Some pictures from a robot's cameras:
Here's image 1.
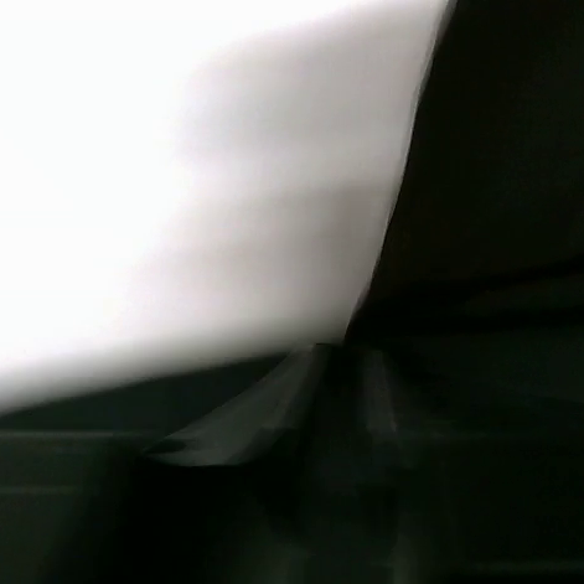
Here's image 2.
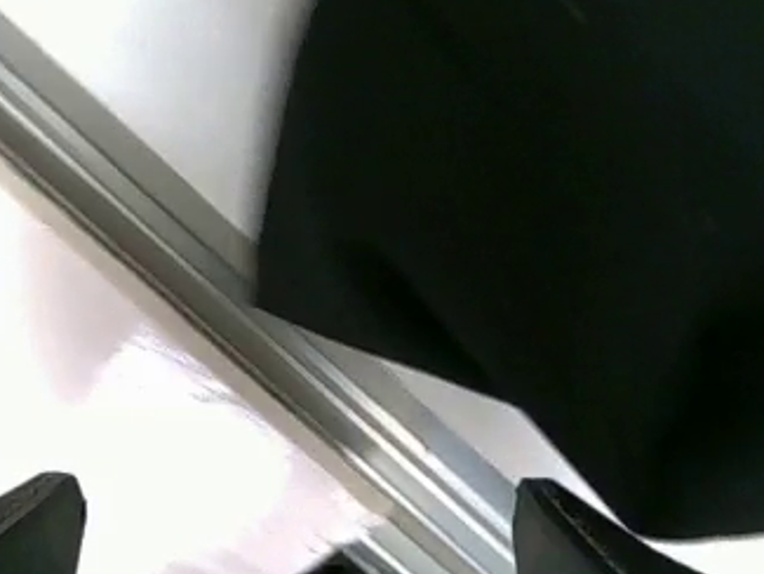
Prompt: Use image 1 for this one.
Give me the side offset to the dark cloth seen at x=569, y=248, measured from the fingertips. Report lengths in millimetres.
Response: right by 65

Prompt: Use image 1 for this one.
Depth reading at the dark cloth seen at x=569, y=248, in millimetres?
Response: 139

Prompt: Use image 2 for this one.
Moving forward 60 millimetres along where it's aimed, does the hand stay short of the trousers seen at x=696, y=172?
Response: no

